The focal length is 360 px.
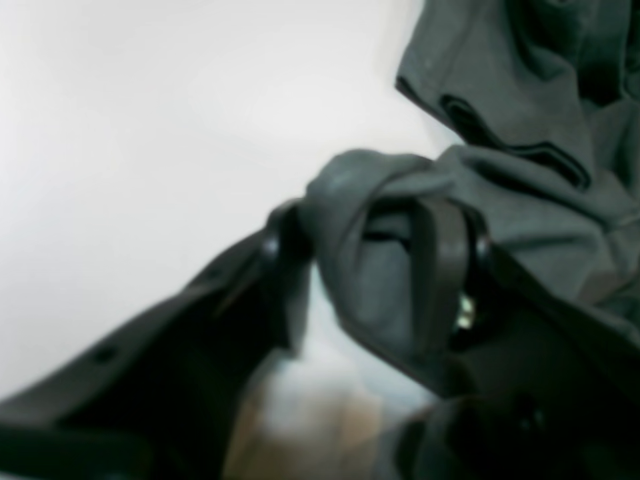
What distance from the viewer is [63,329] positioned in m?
0.08

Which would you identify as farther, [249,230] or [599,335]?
[249,230]

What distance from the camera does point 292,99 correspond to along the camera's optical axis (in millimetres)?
110

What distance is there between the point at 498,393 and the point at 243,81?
0.10m

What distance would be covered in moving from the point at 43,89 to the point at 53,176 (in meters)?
0.02

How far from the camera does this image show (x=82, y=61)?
0.294 ft

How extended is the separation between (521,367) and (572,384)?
0.01 metres

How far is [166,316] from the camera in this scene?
69 mm

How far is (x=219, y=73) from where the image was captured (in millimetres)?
102

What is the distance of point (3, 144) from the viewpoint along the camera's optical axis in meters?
0.08

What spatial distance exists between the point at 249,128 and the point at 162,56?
0.086 ft

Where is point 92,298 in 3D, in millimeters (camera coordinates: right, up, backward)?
(-48, -13, -84)

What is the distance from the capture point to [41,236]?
0.269ft

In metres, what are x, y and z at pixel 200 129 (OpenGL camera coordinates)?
(-0.030, 0.029, -0.098)

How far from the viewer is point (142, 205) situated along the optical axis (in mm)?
90

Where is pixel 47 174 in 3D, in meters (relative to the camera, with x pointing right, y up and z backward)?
(-0.057, 0.014, -0.084)

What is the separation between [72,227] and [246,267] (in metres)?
0.04

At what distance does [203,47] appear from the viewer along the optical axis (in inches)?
3.99

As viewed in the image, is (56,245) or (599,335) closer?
(599,335)
